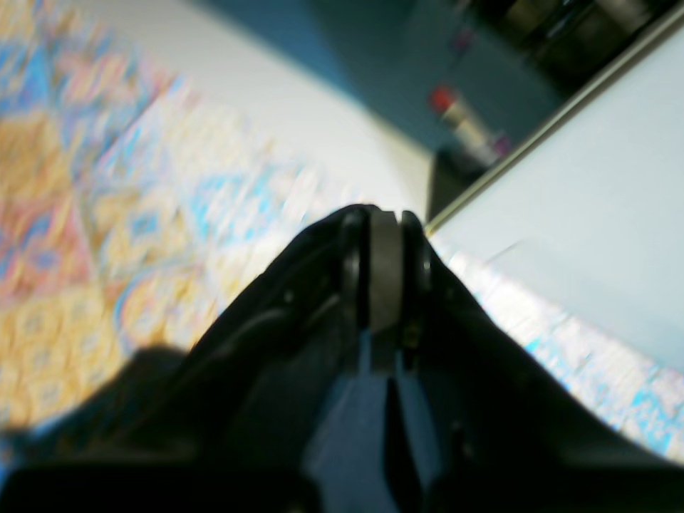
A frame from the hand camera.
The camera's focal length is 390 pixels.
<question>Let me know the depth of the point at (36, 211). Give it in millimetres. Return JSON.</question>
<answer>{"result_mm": 365}</answer>
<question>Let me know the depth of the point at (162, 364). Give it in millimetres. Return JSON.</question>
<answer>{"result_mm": 341}</answer>
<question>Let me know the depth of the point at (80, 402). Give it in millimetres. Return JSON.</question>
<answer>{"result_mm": 308}</answer>
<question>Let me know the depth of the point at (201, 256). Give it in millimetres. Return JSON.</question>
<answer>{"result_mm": 404}</answer>
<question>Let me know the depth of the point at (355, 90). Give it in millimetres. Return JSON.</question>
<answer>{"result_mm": 645}</answer>
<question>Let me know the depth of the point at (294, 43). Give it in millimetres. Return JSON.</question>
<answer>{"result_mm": 641}</answer>
